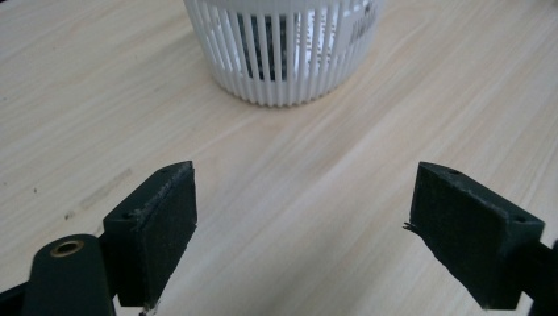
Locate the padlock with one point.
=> I can't see the padlock here.
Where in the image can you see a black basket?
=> I can't tell, because I don't see any black basket.
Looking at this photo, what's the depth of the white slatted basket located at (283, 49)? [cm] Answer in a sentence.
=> From the viewpoint of this photo, the white slatted basket located at (283, 49) is 17.6cm away.
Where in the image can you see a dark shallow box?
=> There isn't a dark shallow box in this view.
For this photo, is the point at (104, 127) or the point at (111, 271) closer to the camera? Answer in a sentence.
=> In the depth comparison of the point at (104, 127) and the point at (111, 271), the closer one is the point at (111, 271).
